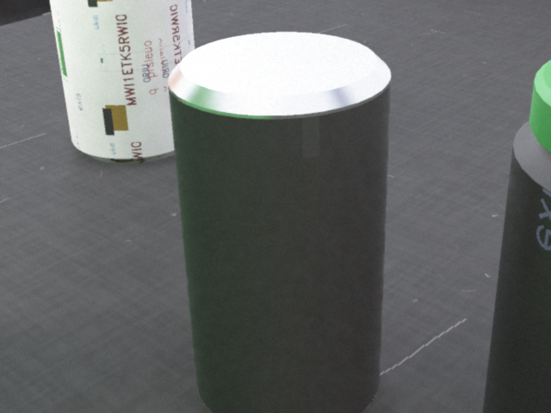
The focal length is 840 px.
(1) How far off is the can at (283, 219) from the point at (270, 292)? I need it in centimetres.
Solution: 2.5cm
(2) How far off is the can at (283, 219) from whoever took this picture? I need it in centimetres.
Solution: 23.6cm
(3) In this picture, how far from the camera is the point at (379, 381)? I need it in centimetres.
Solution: 29.6cm
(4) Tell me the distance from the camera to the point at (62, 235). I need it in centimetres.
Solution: 40.7cm
